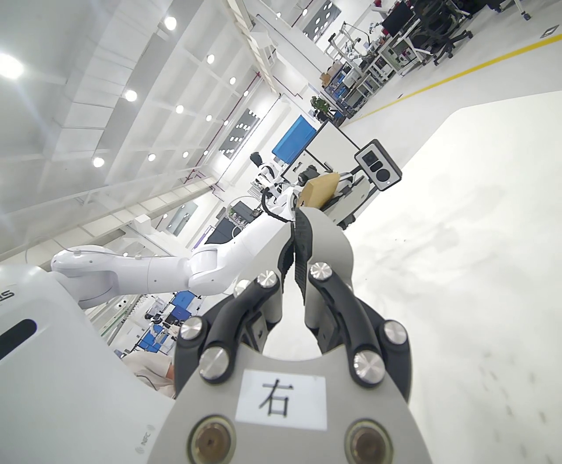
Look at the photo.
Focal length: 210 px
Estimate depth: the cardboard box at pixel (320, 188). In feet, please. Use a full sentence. Relative to the camera, the cardboard box at pixel (320, 188) sits at a depth of 0.6 ft.
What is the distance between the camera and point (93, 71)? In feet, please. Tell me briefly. Point (93, 71) is at a depth of 7.6 ft.
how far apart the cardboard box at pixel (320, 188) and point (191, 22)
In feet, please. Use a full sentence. The distance of the cardboard box at pixel (320, 188) from point (191, 22) is about 14.0 ft.
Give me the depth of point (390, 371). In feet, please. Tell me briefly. In camera coordinates, point (390, 371) has a depth of 0.2 ft.
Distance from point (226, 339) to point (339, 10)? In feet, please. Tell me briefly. The distance of point (339, 10) from point (226, 339) is about 23.2 ft.
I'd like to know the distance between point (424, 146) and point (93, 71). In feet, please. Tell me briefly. Point (424, 146) and point (93, 71) are 12.0 ft apart.
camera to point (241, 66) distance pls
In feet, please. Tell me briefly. Point (241, 66) lies at roughly 16.0 ft from the camera.
